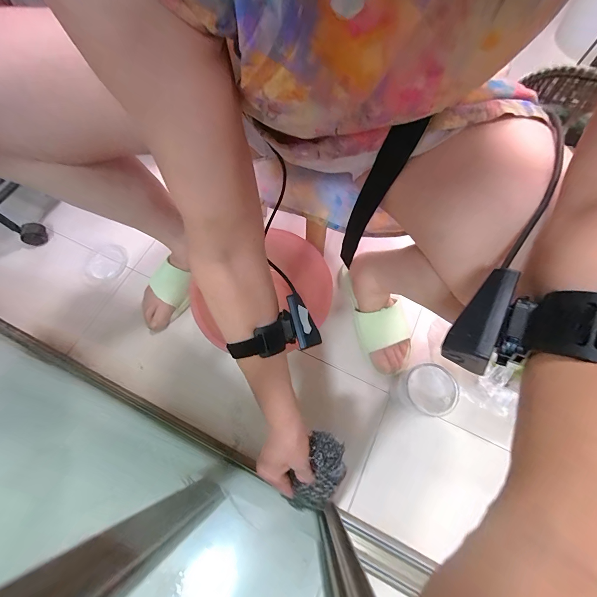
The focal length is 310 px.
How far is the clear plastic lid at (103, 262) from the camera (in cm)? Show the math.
Edges: (86, 262), (127, 262)
Actual size ≈ 9.1 cm
Apparent size = 127 - 86 = 41 px
Distance = focal length × actual size / apparent size = 310 × 9.1 / 41 = 68.8 cm
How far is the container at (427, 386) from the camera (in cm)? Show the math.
Edges: (395, 392), (459, 392)
Actual size ≈ 11.2 cm
Apparent size = 459 - 395 = 64 px
Distance = focal length × actual size / apparent size = 310 × 11.2 / 64 = 54.2 cm
